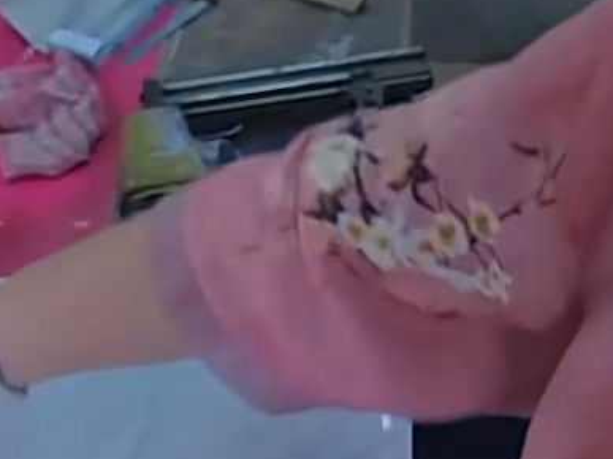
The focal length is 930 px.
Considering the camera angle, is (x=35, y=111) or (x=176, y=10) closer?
(x=35, y=111)

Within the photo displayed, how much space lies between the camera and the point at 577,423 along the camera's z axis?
0.974 ft

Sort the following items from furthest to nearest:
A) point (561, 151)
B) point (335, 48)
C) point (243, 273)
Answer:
point (335, 48), point (243, 273), point (561, 151)

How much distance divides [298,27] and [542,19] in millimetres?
1672

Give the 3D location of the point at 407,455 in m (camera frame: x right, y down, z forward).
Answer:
(0.052, 0.118, 0.494)

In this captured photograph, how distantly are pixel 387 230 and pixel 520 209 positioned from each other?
0.203 ft

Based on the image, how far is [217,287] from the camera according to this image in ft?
1.328

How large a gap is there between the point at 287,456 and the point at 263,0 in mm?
449

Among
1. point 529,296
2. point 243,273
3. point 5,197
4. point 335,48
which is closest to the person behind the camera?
point 529,296

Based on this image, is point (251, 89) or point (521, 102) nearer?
point (521, 102)

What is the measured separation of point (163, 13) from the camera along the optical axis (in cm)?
80.7

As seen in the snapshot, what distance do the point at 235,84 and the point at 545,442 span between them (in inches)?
17.08

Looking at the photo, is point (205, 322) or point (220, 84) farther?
point (220, 84)

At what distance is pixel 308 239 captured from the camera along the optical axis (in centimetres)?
37.2

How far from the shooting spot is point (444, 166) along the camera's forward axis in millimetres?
314

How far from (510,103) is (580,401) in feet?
0.305

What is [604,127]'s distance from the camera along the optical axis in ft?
0.878

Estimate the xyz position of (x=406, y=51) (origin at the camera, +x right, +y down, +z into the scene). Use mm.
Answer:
(73, -132, 712)

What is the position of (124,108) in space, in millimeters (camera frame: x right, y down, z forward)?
(-142, -94, 718)

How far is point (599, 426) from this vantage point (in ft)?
0.946

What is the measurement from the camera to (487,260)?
0.312 m

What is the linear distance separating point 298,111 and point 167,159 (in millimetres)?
127

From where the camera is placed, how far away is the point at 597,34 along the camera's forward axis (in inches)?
11.21
